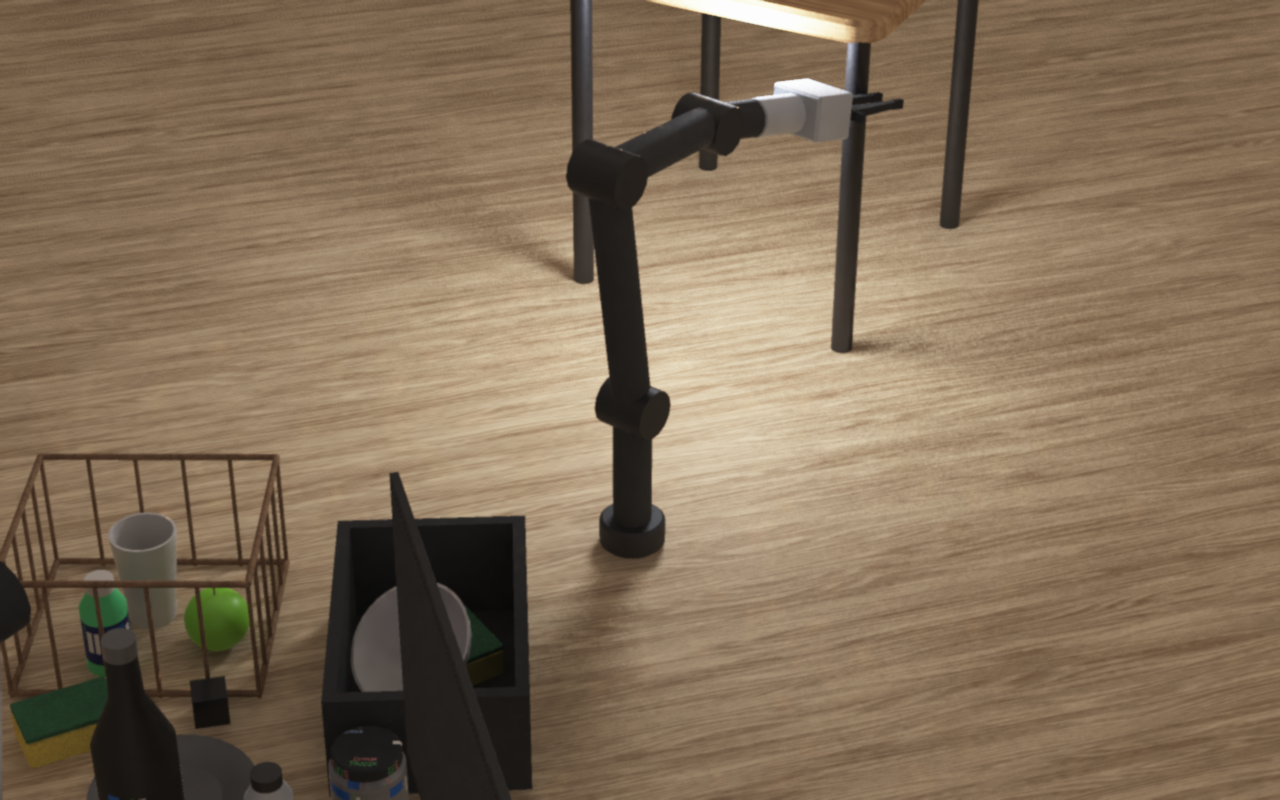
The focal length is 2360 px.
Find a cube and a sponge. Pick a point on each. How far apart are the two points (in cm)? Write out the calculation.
Cube: pixel (210, 702), depth ~ 239.3 cm
Sponge: pixel (59, 721), depth ~ 235.7 cm
Gap in the image plane ~ 14.5 cm
Depth gap = 239.3 - 235.7 = 3.6 cm
Distance = sqrt(gap in the image plane**2 + depth gap**2) = sqrt(14.5**2 + 3.6**2) = 14.9 cm
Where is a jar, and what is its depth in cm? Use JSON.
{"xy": [368, 766], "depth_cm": 221.5}
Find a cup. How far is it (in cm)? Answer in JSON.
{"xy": [146, 560], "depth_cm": 248.6}
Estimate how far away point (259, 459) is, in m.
2.563
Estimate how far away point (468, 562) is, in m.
2.533
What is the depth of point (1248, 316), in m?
3.117
